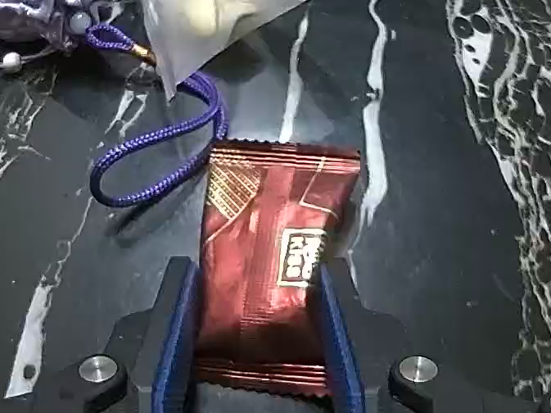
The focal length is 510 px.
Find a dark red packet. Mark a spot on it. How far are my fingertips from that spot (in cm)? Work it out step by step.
Where the fingertips would meet: pixel (262, 277), depth ~ 12.9 cm
Dark red packet: pixel (268, 244), depth ~ 12.3 cm
Ahead = object depth - fingertip depth = 12.3 - 12.9 = -0.6 cm
Right of the fingertips ~ 0.2 cm
Down from the fingertips ~ -1.0 cm
Straight-line distance = sqrt(ahead**2 + right**2 + down**2) = sqrt((-0.6)**2 + 0.2**2 + (-1.0)**2) = 1.2 cm
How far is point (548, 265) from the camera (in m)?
0.13
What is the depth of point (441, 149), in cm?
15.8
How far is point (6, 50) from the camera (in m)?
0.19
